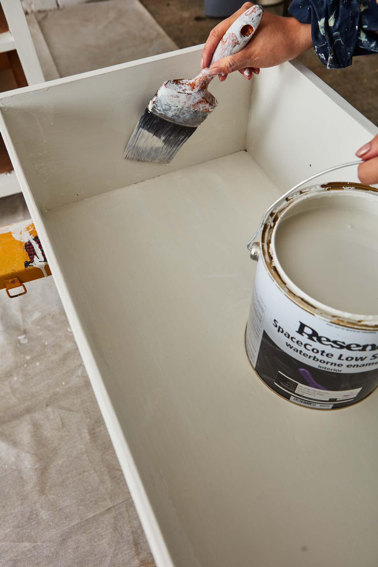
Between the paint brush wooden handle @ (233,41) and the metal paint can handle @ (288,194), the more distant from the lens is the paint brush wooden handle.
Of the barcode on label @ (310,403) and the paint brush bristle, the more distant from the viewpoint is the paint brush bristle.
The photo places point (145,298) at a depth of 29.2 inches.
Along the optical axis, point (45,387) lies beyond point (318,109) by 9.8 inches.
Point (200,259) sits 30.7 inches from the camera.
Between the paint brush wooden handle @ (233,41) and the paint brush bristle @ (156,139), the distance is 6.6 inches.
